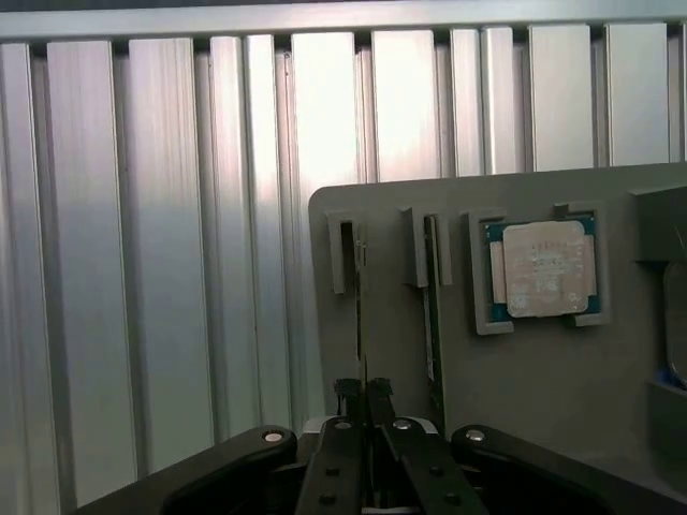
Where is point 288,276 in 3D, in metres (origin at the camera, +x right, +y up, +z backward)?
(-0.027, -0.007, -0.210)

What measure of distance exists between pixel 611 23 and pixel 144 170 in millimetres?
245

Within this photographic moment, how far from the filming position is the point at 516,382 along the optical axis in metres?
0.20

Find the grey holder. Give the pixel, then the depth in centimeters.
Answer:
(536, 408), 20.3 centimeters

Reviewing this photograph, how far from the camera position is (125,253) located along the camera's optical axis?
0.684 ft

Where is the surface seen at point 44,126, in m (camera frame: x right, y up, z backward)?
(-0.148, 0.068, -0.208)

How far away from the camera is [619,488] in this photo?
7.8cm

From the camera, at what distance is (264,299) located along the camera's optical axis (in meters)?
0.21

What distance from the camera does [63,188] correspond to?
20.8 centimetres

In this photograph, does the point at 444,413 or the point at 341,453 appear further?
the point at 444,413

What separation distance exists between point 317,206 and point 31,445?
18.6 centimetres

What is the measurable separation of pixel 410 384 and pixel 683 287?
12.8 cm

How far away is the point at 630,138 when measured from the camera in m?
0.21

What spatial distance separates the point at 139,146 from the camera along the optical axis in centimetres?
20.8

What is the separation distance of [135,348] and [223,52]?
153 millimetres

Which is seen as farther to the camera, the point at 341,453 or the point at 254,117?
the point at 254,117

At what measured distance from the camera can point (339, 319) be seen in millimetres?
199

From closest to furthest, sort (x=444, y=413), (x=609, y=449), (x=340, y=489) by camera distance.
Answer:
(x=340, y=489) < (x=444, y=413) < (x=609, y=449)

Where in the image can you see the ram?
[361, 312]

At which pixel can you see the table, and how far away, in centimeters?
(161, 268), 20.9 centimeters
